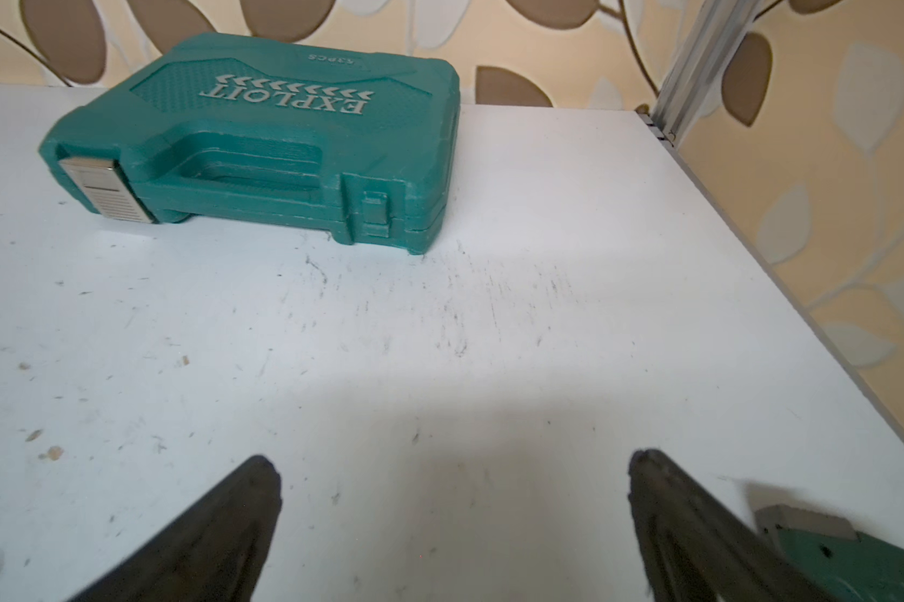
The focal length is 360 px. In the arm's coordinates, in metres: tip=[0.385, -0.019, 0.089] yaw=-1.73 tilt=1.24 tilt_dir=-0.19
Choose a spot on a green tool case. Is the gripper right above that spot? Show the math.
Green tool case: pixel (258, 130)
Going straight down, the gripper lands at: (447, 546)
Error right in the picture: about -0.132 m
Error up in the picture: about 0.201 m
Picture right, in the arm's axes = (cos(yaw), sin(yaw)) = (cos(-1.73), sin(-1.73)) = (-0.159, -0.987)
Picture up, in the arm's axes = (-sin(yaw), cos(yaw)) = (0.987, -0.159)
Move = error right * picture right + error up * picture up = -0.132 * (-0.159, -0.987) + 0.201 * (0.987, -0.159) = (0.219, 0.098) m
Goal = tip + move = (0.385, -0.019) + (0.219, 0.098) = (0.604, 0.079) m
Distance to move = sqrt(0.219^2 + 0.098^2) = 0.240 m
Lined up (within 0.02 m)? 0.240 >= 0.02, so no
